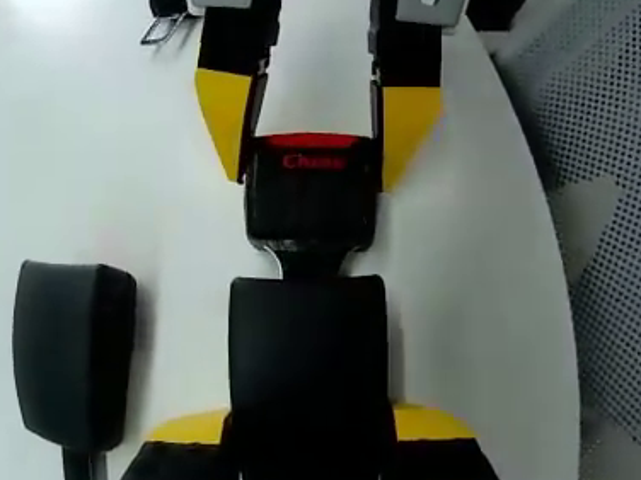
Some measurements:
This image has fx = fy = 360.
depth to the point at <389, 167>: 13.6 cm
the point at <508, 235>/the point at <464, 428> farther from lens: The point at <508, 235>
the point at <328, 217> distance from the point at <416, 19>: 7.5 cm
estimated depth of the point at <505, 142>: 16.6 cm
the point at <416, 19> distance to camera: 10.1 cm
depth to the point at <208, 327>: 13.5 cm
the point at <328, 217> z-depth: 12.5 cm
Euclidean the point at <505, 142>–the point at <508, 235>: 5.3 cm
